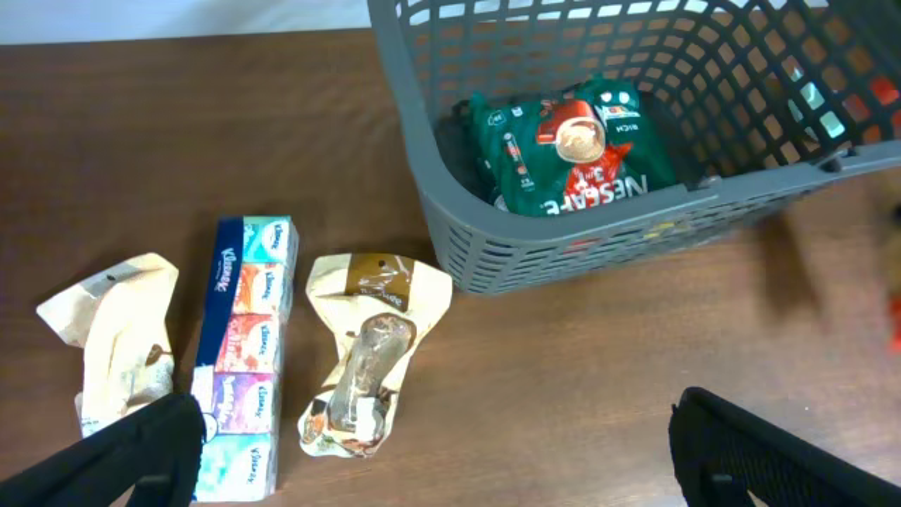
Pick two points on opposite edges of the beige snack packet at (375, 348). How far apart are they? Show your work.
Real size ~ 19.5 cm
Edges: (369, 456), (381, 253)
Apparent size = sqrt((381 - 369)**2 + (456 - 253)**2) = 203 px
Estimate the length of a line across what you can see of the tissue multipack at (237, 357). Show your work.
Real size ~ 7.4 cm
Edges: (197, 354), (280, 362)
Apparent size = sqrt((280 - 197)**2 + (362 - 354)**2) = 83 px
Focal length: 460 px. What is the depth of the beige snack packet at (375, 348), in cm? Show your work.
Distance from the camera = focal length * real size / apparent size = 460 * 19.5 / 203 = 44.2 cm
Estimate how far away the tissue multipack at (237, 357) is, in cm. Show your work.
Distance from the camera = focal length * real size / apparent size = 460 * 7.4 / 83 = 41.0 cm
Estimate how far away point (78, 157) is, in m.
0.55
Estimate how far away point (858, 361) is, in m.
0.54
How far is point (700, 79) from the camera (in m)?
0.55
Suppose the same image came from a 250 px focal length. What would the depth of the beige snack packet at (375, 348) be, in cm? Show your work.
Distance from the camera = focal length * real size / apparent size = 250 * 19.5 / 203 = 24.0 cm
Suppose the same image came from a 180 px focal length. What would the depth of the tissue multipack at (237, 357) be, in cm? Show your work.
Distance from the camera = focal length * real size / apparent size = 180 * 7.4 / 83 = 16.0 cm
